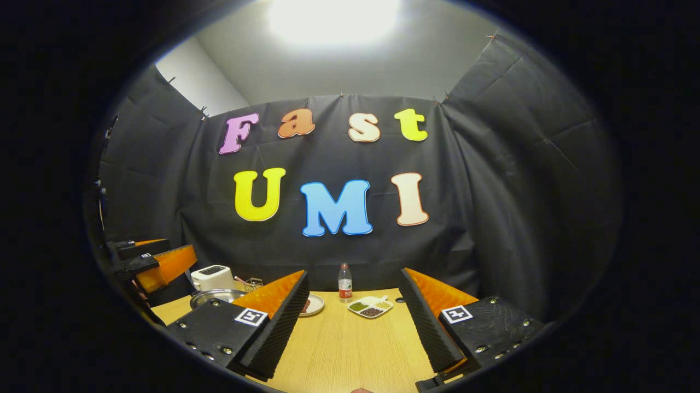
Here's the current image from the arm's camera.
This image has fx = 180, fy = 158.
In this picture, how far from the camera is the white toaster @ 213,277, in centimeters? Answer in JSON. Answer: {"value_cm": 51.3}
In this picture, how far from the camera is the small bottle @ 344,283, in centimeters? Answer in JSON. Answer: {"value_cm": 69.1}
In this picture, how far from the camera is the spot at 303,177, in centimeters? Answer in JSON. Answer: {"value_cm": 90.5}
In this picture, how far from the camera is the spot at 304,191, in centimeters? Answer in JSON. Answer: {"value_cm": 89.3}
